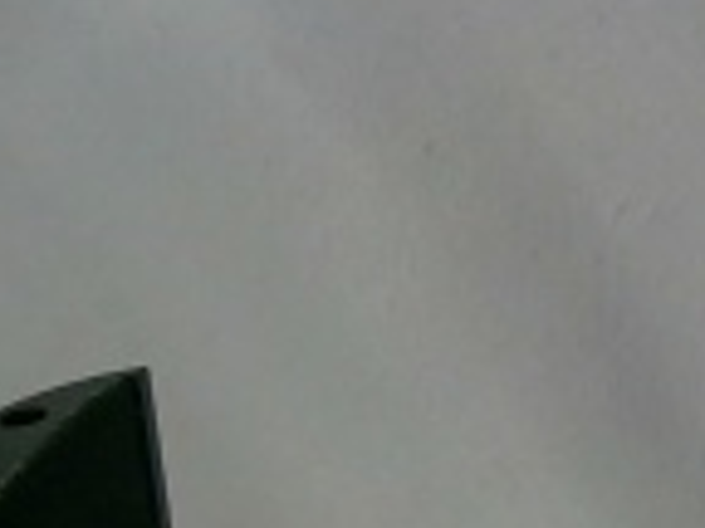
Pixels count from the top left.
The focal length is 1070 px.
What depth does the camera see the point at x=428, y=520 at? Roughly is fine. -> 22 cm or so.
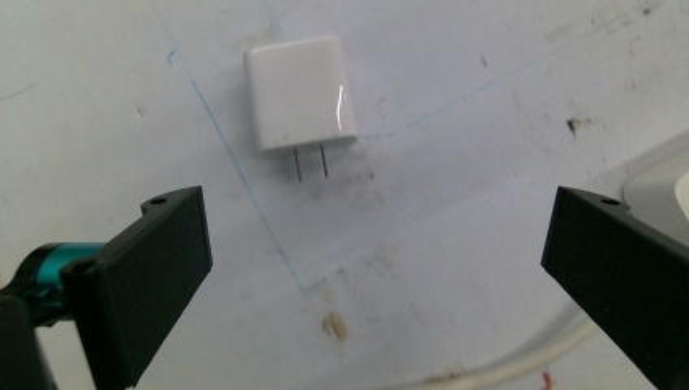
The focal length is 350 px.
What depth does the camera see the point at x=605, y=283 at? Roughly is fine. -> 8 cm or so.
